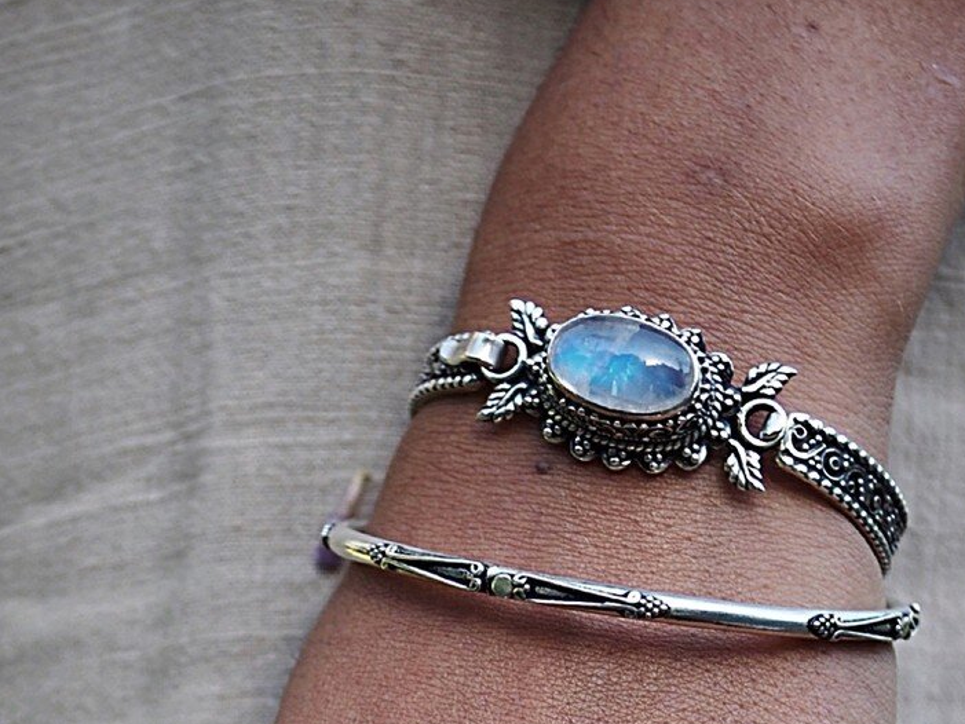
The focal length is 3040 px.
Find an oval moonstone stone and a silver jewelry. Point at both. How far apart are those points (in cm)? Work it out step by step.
Oval moonstone stone: pixel (624, 365), depth ≈ 33.8 cm
Silver jewelry: pixel (617, 596), depth ≈ 33.3 cm
Offset across the image ≈ 2.6 cm
Depth offset = 33.8 − 33.3 = 0.5 cm
Straight-line distance = √(offset across the image² + depth offset²) = √(2.6² + 0.5²) = 2.6 cm
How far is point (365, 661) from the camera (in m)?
0.34
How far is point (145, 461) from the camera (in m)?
0.39
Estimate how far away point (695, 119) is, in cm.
34.5
